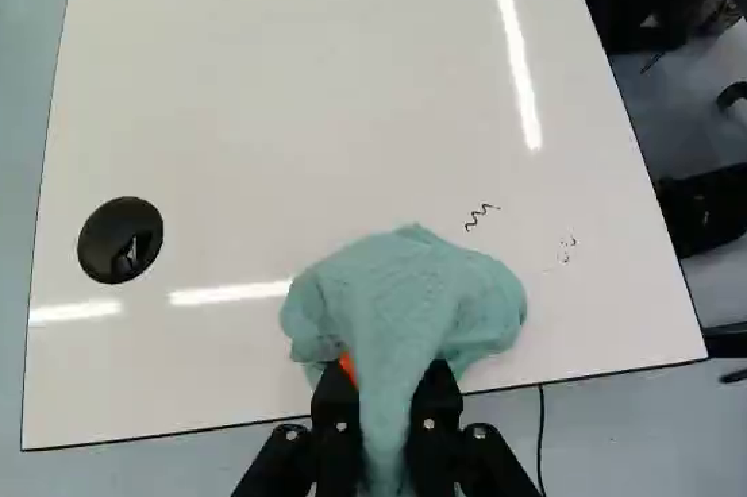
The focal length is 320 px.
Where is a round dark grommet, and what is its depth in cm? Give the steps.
Position in the image: (120, 241)
Edges: (79, 240), (162, 240)
Span in the image = 162 - 79 = 83 px
True span ~ 7.7 cm
Distance from the camera = focal length * true span / span in the image = 320 * 7.7 / 83 = 29.7 cm
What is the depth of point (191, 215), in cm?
30.8
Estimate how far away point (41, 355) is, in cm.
28.5
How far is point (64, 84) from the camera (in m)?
0.344
